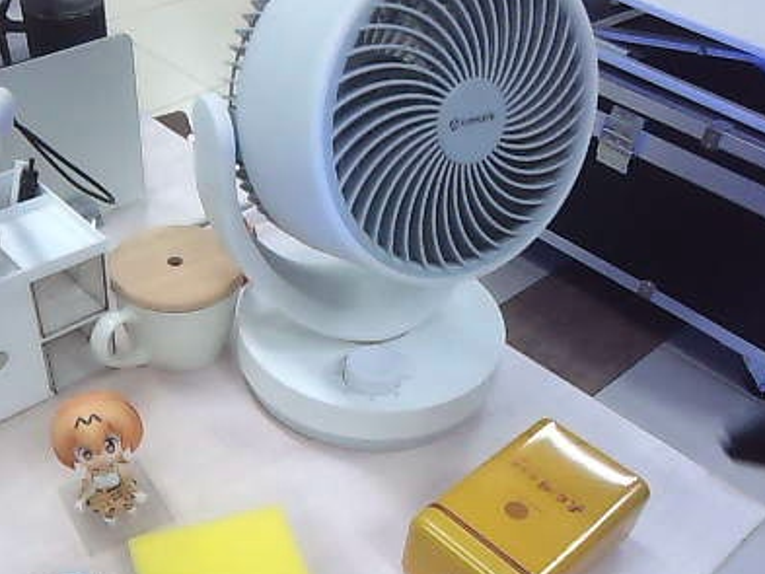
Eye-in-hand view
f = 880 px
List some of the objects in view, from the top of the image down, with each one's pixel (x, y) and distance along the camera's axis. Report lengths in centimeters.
mug with wooden lid: [176, 288], 65.2 cm
anime figurine: [96, 434], 53.3 cm

